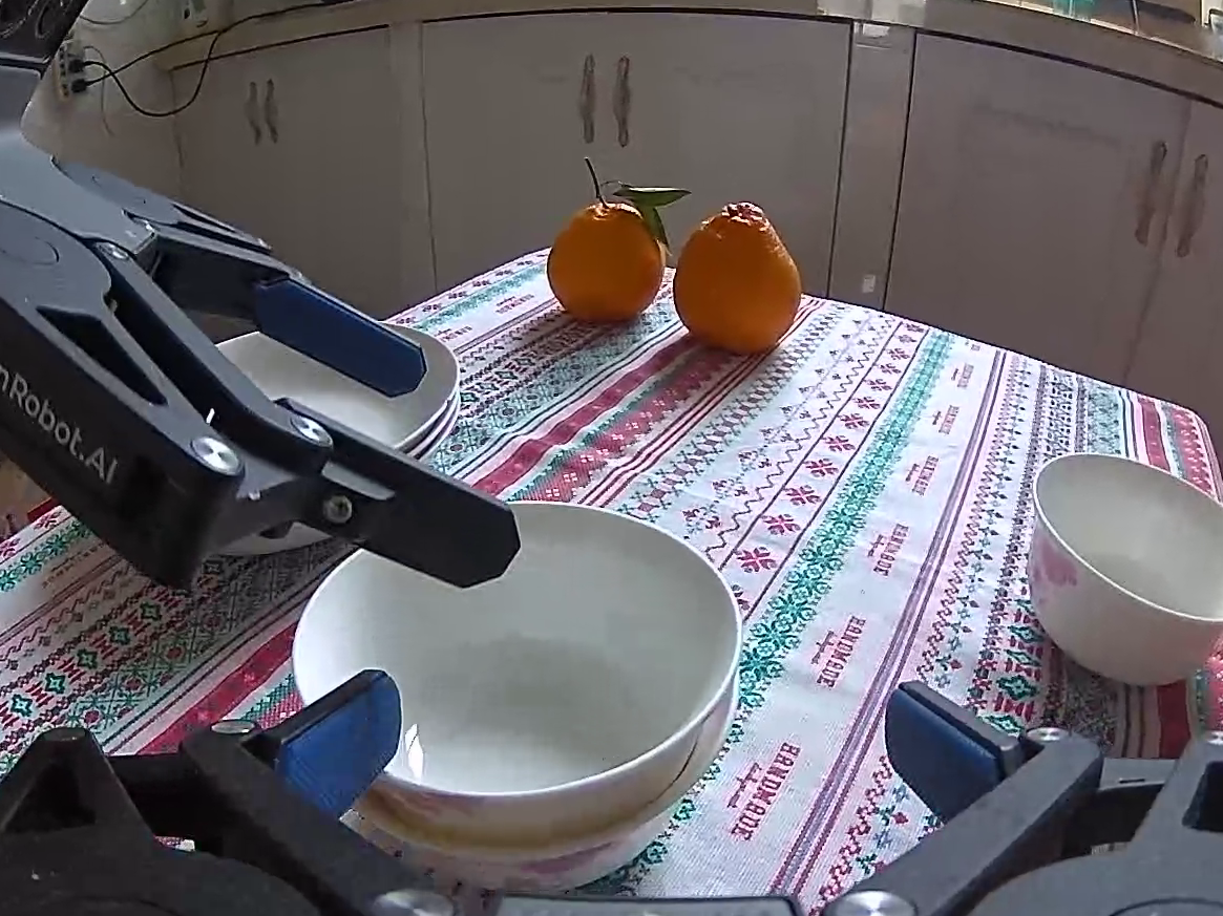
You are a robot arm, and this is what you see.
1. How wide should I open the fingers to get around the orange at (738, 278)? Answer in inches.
3.1
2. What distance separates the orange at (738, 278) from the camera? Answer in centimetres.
45.5
